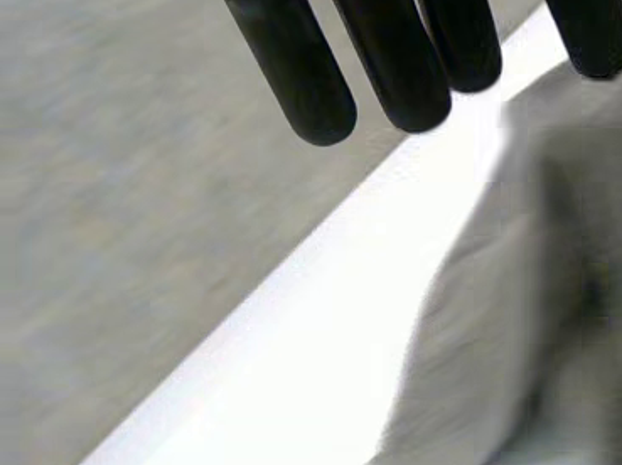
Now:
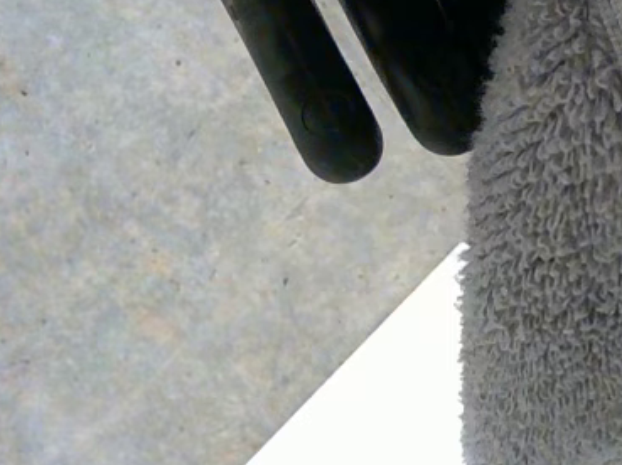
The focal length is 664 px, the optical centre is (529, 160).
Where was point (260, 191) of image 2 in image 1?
[187, 102]
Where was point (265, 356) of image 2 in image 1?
[195, 263]
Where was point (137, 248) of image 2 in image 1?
[60, 154]
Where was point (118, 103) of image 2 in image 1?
[35, 6]
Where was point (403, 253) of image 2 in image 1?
[333, 168]
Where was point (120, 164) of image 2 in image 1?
[39, 69]
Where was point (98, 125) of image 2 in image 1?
[13, 28]
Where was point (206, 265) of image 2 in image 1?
[133, 173]
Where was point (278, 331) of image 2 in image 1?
[208, 239]
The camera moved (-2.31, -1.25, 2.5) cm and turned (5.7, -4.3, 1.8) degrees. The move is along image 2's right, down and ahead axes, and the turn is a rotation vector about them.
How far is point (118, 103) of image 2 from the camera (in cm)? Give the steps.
Same point in image 1: (35, 6)
Lens distortion: too large to triangulate
Depth by eye: about 59.2 cm
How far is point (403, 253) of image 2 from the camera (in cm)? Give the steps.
Same point in image 1: (333, 168)
Lens distortion: small
With the camera's turn undone = (333, 168) rotated by (-5.7, 4.3, -1.8) degrees = (386, 239)
Parallax in x = 386 - 403 = -17 px
Pixels from centre = 386 - 529 = -143 px
Depth = (focal length * move right - pixels from centre * move ahead) / parallax = (664 * (-2.31) - (-143) * 2.5) / (-17) = (-1533.84 - (-357.5)) / (-17) = -1176.34 / (-17) = 69.2 cm
